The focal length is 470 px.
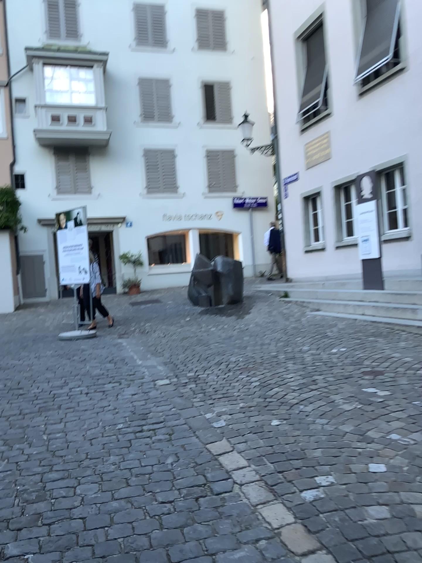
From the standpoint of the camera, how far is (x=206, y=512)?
231cm

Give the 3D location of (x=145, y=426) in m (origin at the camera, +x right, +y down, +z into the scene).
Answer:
(-0.48, 1.13, 3.48)

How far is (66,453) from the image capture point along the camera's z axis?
121 inches

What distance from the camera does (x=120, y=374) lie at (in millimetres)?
4984

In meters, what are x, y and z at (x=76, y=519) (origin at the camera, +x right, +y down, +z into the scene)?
(-0.66, 1.20, 2.30)

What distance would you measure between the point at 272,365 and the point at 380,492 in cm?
256

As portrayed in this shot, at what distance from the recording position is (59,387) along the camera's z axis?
464 centimetres

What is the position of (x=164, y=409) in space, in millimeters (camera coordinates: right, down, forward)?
(-372, 1100, 3844)

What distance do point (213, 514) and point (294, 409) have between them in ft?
4.81

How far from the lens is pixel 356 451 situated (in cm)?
282

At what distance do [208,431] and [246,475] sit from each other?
71cm

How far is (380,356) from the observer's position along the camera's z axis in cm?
480

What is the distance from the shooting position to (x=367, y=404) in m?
3.54

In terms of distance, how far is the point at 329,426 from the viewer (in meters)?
3.21

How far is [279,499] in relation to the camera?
2377 millimetres
